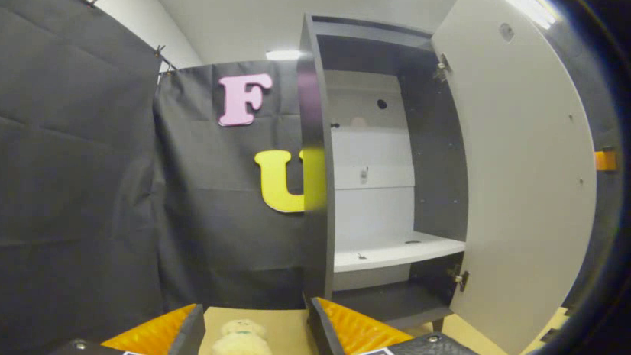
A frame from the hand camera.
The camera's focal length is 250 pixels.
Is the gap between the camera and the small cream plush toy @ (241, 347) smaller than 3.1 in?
No.
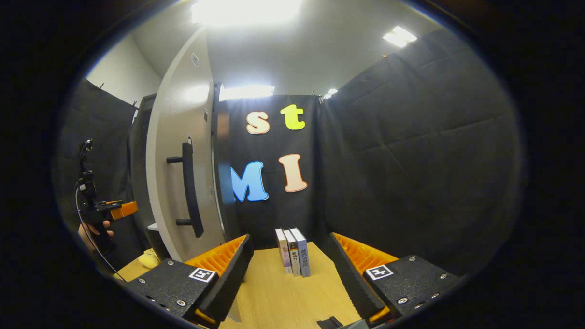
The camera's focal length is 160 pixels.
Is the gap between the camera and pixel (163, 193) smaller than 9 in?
Yes.
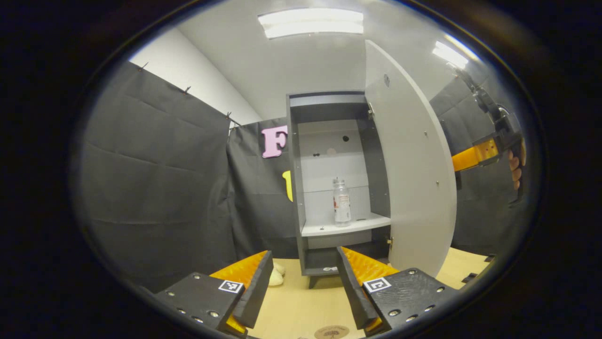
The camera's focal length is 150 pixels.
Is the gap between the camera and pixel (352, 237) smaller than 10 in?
Yes.
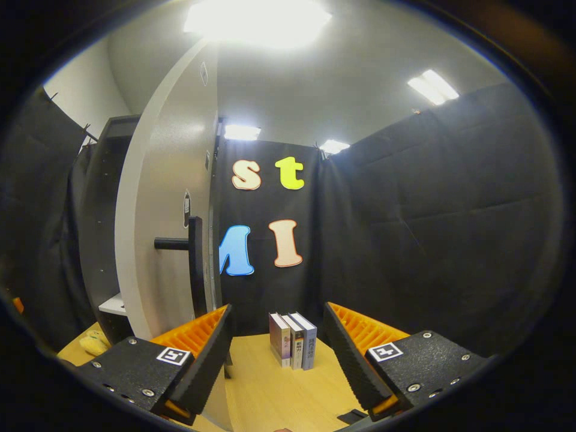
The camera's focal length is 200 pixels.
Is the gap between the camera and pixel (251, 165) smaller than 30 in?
No.
